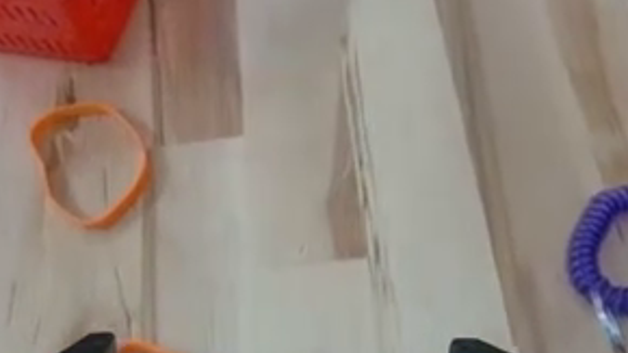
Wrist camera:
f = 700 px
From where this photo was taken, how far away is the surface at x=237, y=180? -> About 28.8 cm
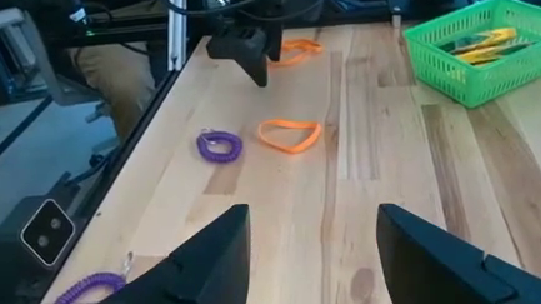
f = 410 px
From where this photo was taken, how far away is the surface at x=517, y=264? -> About 27.9 cm
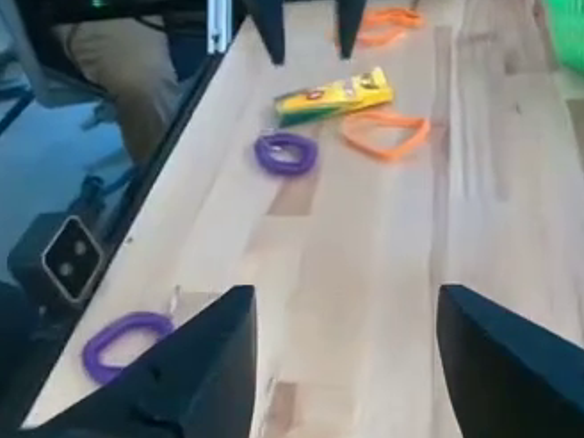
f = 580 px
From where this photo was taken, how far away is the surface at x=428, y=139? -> About 43.4 cm
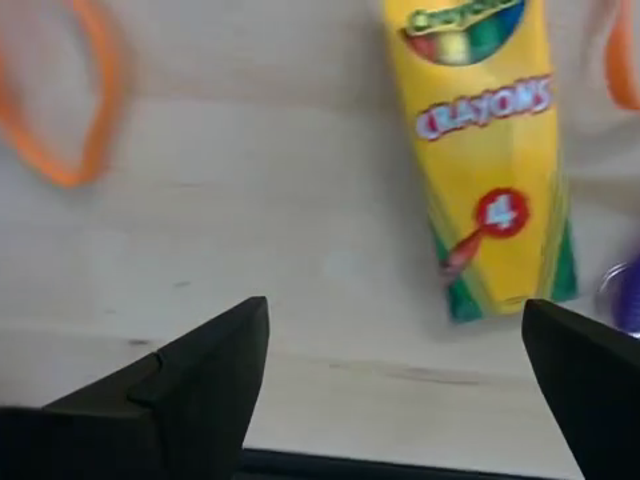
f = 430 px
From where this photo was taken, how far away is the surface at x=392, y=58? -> About 9.9 cm
